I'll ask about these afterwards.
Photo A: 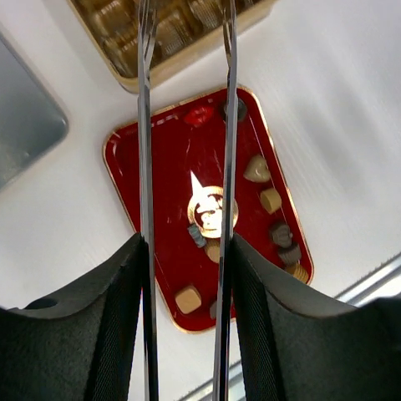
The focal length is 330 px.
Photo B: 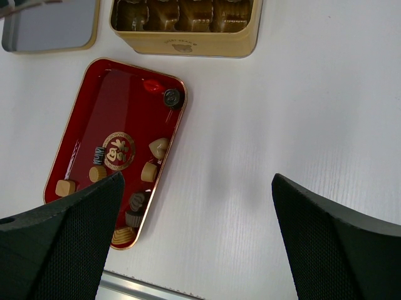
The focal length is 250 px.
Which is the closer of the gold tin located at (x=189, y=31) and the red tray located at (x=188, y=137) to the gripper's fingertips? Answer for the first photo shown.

the red tray

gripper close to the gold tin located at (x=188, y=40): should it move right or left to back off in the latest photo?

right

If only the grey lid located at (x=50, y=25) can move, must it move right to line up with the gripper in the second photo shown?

yes

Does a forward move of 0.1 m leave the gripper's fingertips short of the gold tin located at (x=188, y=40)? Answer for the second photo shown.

yes

